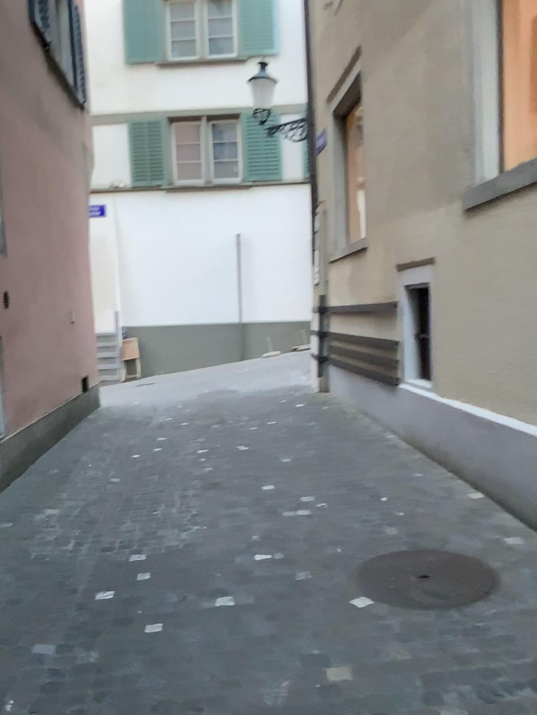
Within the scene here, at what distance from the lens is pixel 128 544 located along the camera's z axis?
4.05 meters

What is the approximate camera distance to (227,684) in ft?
8.30

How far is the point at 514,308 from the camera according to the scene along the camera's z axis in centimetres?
421

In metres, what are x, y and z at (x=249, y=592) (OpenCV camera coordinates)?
(-0.09, 1.15, 3.30)

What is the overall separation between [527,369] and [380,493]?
1.36 m

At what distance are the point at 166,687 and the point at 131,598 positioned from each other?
827 mm

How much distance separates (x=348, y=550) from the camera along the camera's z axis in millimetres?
3748

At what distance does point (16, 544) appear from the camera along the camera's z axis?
4060 millimetres

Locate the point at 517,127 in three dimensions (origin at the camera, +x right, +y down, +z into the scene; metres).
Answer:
(1.63, -1.51, 4.45)

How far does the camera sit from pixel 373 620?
294cm

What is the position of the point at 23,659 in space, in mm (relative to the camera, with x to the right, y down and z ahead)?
(-1010, 1244, 2785)

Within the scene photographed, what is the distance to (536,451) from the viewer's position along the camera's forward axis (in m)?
3.90

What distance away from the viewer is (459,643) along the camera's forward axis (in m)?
2.71

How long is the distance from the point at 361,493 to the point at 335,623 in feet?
6.24

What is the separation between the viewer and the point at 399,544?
379cm
